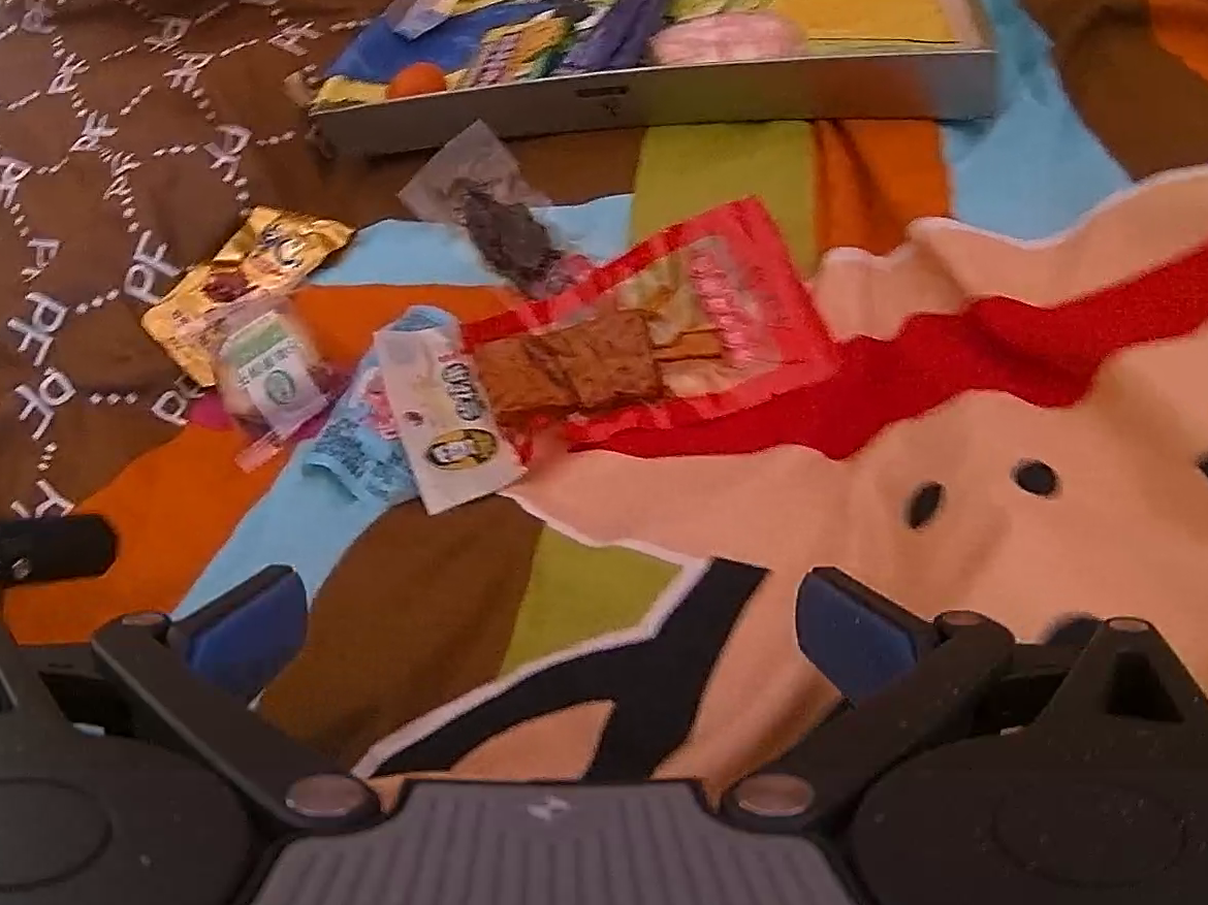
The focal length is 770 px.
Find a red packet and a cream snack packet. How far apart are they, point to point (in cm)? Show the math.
Red packet: at (696, 326), depth ≈ 28.3 cm
Cream snack packet: at (461, 456), depth ≈ 27.5 cm
Difference in the image plane ≈ 9.9 cm
Depth difference = 28.3 - 27.5 = 0.8 cm
Total distance = √(difference in the image plane² + depth difference²) = √(9.9² + 0.8²) = 9.9 cm
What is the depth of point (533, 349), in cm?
29.3
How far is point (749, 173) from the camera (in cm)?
31.5
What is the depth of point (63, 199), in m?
0.384
